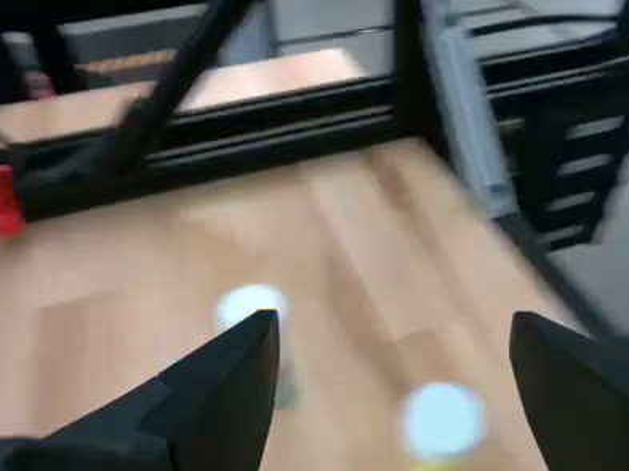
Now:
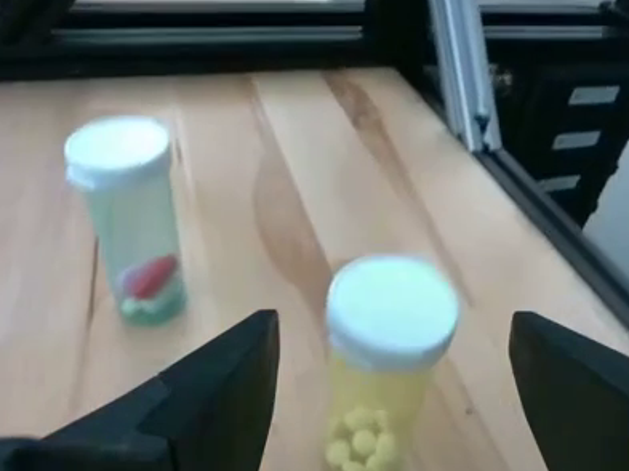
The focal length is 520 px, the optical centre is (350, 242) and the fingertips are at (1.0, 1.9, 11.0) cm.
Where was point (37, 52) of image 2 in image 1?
[141, 177]
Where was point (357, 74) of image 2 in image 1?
[389, 150]
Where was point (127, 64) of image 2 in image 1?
[204, 172]
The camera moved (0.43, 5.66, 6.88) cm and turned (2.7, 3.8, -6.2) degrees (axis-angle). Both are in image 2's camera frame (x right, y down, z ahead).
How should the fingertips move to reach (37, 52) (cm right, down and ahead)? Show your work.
In image 1: (141, 177)
Lens distortion: small
Corrected for the turn = (141, 177) rotated by (-2.7, -3.8, 6.2) degrees = (108, 176)
Disparity in y = 176 - 52 = 124 px
Pixels from centre = 176 - 242 = -66 px
Depth = (focal length × move down - pixels from centre × move ahead) / disparity = (520 × 5.66 - (-66) × 6.88) / 124 = (2943.2 - (-454.08)) / 124 = 3397.28 / 124 = 27.4 cm
Right of the camera ≈ -16.7 cm
Down from the camera ≈ -10.1 cm
Offset = (right, down, depth) - fingertips = (-16.7, -10.1, 27.4) - (1.0, 1.9, 11.0) = (-17.7, -12.0, 16.4) cm
Would closing now pinch that exact spot? no
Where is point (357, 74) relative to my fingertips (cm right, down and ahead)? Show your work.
In image 1: (389, 150)
Lens distortion: small
Corrected for the turn = (389, 150) rotated by (-2.7, -3.8, 6.2) degrees = (363, 178)
Disparity in y = 178 - 74 = 104 px
Pixels from centre = 178 - 242 = -64 px
Depth = (focal length × move down - pixels from centre × move ahead) / disparity = (520 × 5.66 - (-64) × 6.88) / 104 = (2943.2 - (-440.32)) / 104 = 3383.52 / 104 = 32.5 cm
Right of the camera = (x - centre x) × depth / focal length = (357 - 350) × 32.5 / 520 = 0.4 cm
Down from the camera = (y - centre y) × depth / focal length = (74 - 242) × 32.5 / 520 = -10.5 cm
Offset = (right, down, depth) - fingertips = (0.4, -10.5, 32.5) - (1.0, 1.9, 11.0) = (-0.6, -12.4, 21.5) cm
Would closing now pinch that exact spot? no
